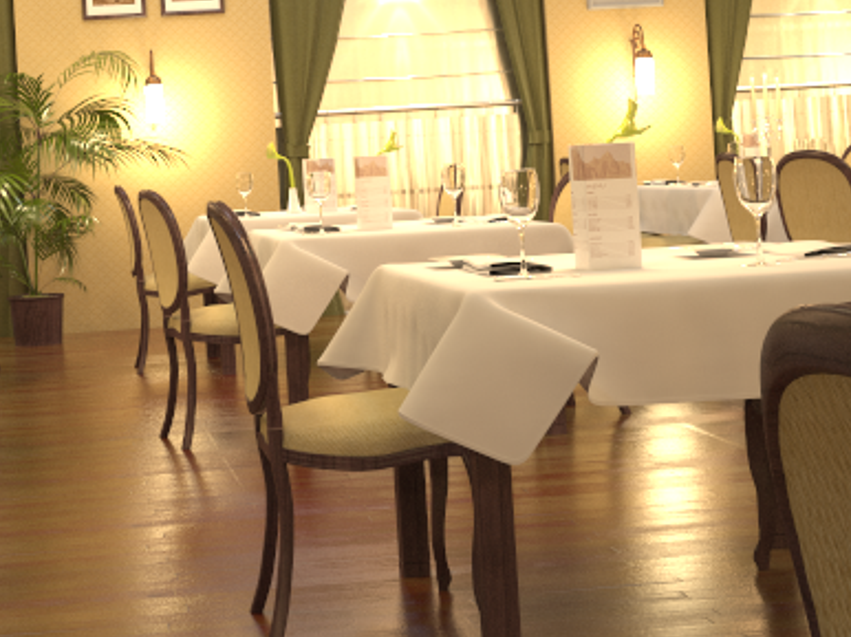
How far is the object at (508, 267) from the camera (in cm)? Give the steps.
Endpoints: (465, 267), (552, 267)
Real size ~ 19.6 cm
Size in the image = 552 - 465 = 87 px
Focal length ~ 1960 px
Depth = focal length * real size / size in the image = 1960 * 19.6 / 87 = 441.6 cm
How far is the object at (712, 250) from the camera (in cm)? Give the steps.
Endpoints: (681, 255), (751, 250)
Real size ~ 16.0 cm
Size in the image = sqrt((751 - 681)**2 + (255 - 250)**2) = 70 px
Depth = focal length * real size / size in the image = 1960 * 16.0 / 70 = 448.0 cm
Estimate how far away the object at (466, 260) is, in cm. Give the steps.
Endpoints: (427, 261), (514, 261)
Real size ~ 20.6 cm
Size in the image = 514 - 427 = 87 px
Depth = focal length * real size / size in the image = 1960 * 20.6 / 87 = 464.1 cm
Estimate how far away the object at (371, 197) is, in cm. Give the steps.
Endpoints: (370, 156), (374, 229)
Real size ~ 27.6 cm
Size in the image = sqrt((374 - 370)**2 + (229 - 156)**2) = 73 px
Depth = focal length * real size / size in the image = 1960 * 27.6 / 73 = 741.0 cm
